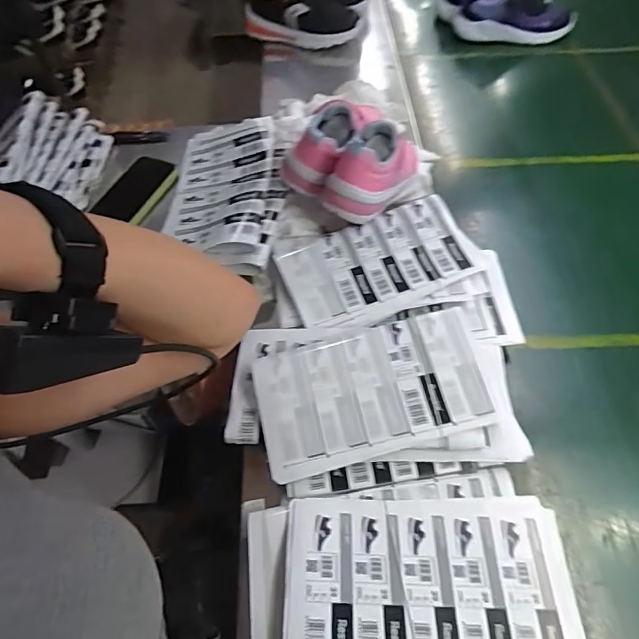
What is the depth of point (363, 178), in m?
0.592
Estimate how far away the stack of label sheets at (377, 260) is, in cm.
59.4
